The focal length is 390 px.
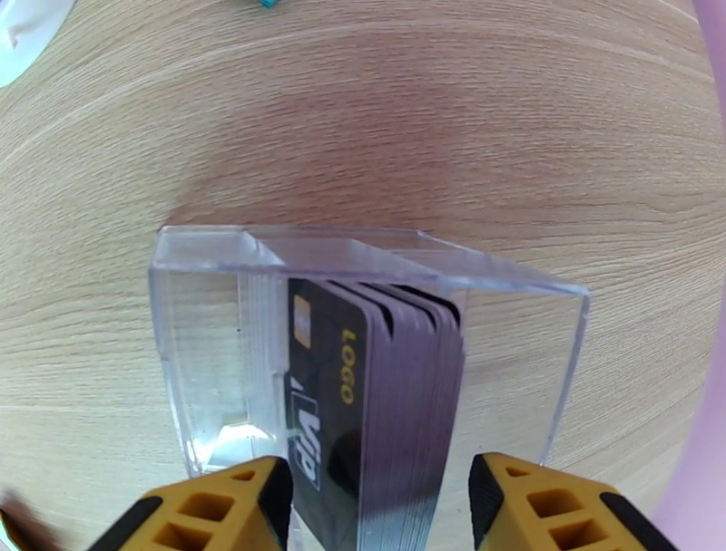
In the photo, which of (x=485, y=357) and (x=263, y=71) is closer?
(x=263, y=71)

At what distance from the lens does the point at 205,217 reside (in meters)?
0.119

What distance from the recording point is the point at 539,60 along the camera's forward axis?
0.396 ft

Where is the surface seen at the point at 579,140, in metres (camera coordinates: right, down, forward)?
(0.084, -0.060, 0.131)

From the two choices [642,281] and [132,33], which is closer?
[132,33]

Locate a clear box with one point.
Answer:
(210, 362)

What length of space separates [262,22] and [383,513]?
0.506ft

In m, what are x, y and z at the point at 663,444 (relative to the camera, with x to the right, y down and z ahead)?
(0.216, 0.120, 0.199)

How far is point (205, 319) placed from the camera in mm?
126

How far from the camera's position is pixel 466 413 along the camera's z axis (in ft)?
0.506

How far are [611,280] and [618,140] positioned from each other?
2.56 inches

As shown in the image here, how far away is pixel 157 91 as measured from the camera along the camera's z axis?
104mm

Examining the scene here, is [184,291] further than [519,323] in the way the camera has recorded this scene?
No

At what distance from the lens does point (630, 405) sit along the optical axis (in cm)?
17.6

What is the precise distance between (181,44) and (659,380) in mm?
293

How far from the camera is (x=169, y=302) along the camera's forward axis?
0.402 feet

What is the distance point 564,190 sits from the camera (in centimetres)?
13.6

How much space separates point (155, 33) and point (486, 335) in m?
0.175
